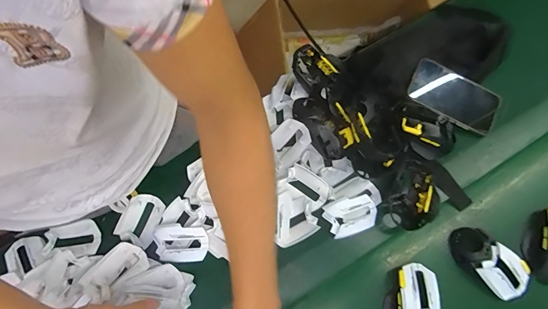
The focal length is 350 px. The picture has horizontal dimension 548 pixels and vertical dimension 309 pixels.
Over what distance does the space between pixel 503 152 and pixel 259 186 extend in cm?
47.4

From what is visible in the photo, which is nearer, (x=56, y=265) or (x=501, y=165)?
(x=56, y=265)

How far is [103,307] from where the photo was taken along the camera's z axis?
1.274ft

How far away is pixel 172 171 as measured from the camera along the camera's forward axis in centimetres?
56.8

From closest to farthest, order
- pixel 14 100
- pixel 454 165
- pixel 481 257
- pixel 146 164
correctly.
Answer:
pixel 14 100 → pixel 146 164 → pixel 481 257 → pixel 454 165

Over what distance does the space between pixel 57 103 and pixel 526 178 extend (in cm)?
67.7

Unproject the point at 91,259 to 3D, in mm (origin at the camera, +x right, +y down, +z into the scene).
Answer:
(-275, 158, 515)

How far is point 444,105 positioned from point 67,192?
0.599 metres

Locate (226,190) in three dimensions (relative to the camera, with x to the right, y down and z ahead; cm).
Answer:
(-4.9, 3.6, 35.5)

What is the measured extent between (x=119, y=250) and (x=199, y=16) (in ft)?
1.276

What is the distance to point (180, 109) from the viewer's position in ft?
1.636

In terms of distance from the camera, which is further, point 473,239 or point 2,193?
point 473,239

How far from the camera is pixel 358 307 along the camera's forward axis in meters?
0.544

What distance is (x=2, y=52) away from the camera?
8.51 inches

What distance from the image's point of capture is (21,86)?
0.246 m

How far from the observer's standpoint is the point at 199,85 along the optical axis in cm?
30.8

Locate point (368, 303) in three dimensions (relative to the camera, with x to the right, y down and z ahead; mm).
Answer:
(147, 231, 543)

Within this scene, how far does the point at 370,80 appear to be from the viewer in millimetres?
596

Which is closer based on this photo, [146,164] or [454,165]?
[146,164]

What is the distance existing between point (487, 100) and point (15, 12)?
65.3 centimetres

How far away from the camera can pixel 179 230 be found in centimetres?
51.4

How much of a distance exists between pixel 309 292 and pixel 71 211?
1.219 feet

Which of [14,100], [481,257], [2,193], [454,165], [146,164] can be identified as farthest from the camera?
[454,165]
